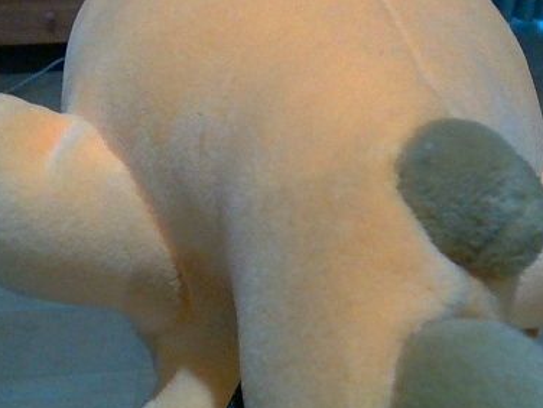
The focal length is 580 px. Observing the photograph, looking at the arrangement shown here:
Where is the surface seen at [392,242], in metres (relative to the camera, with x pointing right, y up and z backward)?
(0.014, -0.004, -0.065)

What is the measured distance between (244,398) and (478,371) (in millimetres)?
29

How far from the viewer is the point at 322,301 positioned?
6.7 centimetres

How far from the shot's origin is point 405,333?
6.4cm

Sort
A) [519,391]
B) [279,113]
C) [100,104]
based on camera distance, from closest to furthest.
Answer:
1. [519,391]
2. [279,113]
3. [100,104]

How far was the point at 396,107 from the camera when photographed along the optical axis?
76 mm

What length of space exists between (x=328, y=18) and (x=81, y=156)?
0.054m

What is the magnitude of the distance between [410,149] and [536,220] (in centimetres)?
1.6

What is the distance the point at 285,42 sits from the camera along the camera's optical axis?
9.4 cm

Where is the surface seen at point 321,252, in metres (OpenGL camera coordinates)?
(0.006, -0.006, -0.068)

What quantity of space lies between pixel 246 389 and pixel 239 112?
0.042 meters

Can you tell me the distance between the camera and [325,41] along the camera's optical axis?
9.1cm

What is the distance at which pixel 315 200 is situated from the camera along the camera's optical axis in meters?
0.071

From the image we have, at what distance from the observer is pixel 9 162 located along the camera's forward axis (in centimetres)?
10.9

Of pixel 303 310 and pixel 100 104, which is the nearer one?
pixel 303 310

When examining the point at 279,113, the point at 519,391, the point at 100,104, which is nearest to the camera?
the point at 519,391

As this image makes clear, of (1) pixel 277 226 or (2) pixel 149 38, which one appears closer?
(1) pixel 277 226

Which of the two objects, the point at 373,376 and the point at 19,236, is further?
the point at 19,236

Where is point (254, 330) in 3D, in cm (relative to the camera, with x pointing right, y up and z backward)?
(-0.2, -1.6, -7.2)

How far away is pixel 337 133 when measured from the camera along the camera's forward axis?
0.243 ft

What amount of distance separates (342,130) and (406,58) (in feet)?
0.072

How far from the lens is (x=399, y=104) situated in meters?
0.077

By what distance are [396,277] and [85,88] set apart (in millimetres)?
85
